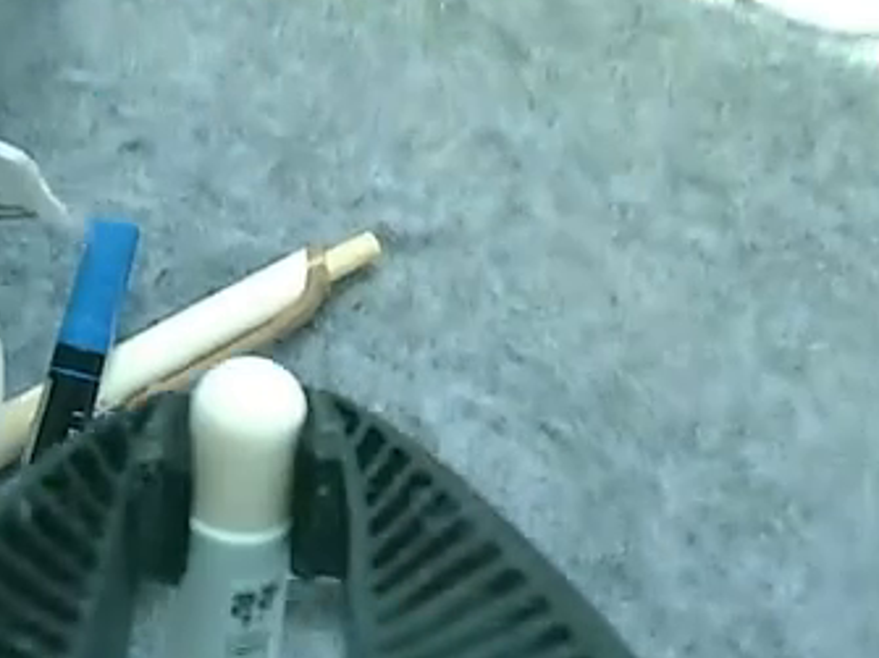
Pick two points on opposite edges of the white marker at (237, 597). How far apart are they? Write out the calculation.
Actual size ≈ 1.2 cm
Endpoints: (175, 590), (285, 603)
Size in the image = √((285 - 175)² + (603 - 590)²) = 111 px
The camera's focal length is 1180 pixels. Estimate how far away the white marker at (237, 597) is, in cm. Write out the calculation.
Depth = focal length × actual size / size in the image = 1180 × 1.2 / 111 = 12.8 cm
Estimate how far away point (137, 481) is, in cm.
11.4
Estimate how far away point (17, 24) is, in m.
0.261
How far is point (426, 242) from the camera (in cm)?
24.2
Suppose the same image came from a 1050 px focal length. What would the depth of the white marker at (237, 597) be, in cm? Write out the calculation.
Depth = focal length × actual size / size in the image = 1050 × 1.2 / 111 = 11.4 cm
